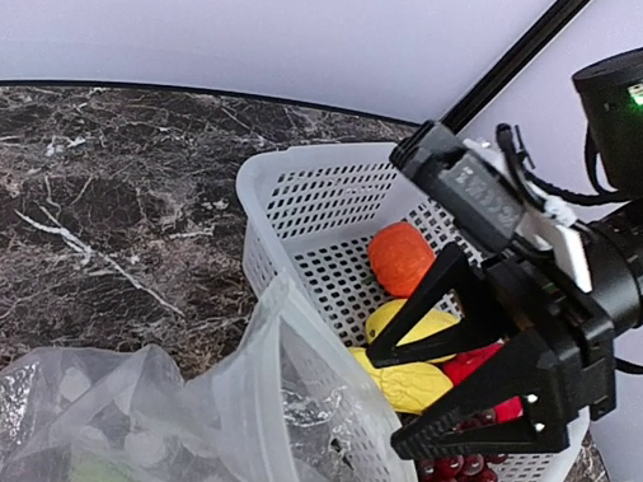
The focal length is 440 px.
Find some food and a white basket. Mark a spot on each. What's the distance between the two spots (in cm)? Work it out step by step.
Food: pixel (402, 254), depth ≈ 40.7 cm
White basket: pixel (317, 201), depth ≈ 39.9 cm
Offset in the image plane ≈ 9.4 cm
Depth offset = 40.7 - 39.9 = 0.8 cm
Total distance = sqrt(offset in the image plane^2 + depth offset^2) = sqrt(9.4^2 + 0.8^2) = 9.4 cm
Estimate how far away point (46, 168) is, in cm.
33.0
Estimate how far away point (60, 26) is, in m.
0.347
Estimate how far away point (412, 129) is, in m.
0.705
